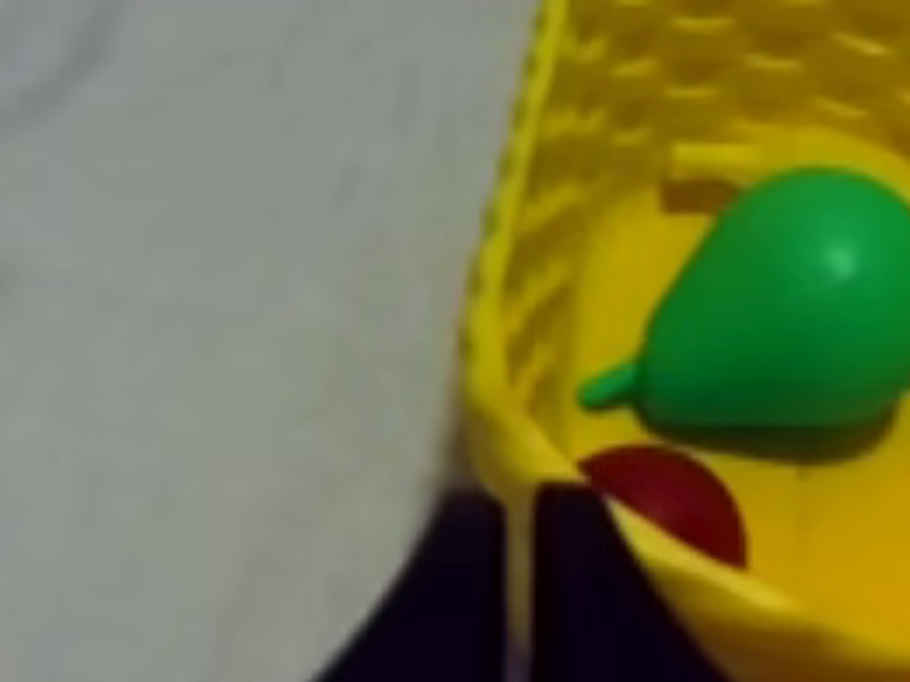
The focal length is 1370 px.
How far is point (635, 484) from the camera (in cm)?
28.0
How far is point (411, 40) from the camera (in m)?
0.432
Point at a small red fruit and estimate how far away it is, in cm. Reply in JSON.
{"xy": [687, 487], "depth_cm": 28.3}
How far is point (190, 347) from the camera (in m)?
0.332
